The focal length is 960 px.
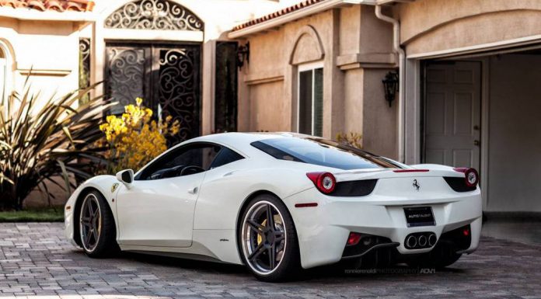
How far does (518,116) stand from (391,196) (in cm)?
818

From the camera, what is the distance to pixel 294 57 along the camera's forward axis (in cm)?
1638

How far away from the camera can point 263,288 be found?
7.30m

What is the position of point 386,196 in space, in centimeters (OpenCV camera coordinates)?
(89, 36, 737)

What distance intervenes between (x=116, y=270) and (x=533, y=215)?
27.2ft

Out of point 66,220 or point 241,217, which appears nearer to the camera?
point 241,217

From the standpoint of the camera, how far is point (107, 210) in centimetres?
927

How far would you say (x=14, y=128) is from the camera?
1425 cm

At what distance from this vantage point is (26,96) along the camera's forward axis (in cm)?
1440

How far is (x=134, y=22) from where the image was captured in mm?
18078

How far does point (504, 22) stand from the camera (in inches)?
437

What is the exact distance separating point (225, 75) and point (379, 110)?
221 inches

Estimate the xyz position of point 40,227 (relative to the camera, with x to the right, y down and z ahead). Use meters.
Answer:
(-2.95, 1.00, 12.35)

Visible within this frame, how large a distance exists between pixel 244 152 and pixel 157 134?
5856mm

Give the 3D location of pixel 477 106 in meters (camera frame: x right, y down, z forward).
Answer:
(3.16, -0.66, 14.70)

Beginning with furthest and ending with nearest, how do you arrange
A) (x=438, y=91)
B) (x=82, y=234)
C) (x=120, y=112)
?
(x=120, y=112) → (x=438, y=91) → (x=82, y=234)

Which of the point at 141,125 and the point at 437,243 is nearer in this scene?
the point at 437,243

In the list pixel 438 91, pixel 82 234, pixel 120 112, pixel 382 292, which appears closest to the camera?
pixel 382 292

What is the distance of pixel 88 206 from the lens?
955 cm

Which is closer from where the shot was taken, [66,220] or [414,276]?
[414,276]

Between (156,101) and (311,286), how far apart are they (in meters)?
11.5

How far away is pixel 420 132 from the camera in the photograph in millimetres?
13719

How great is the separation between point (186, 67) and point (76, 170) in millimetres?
4816
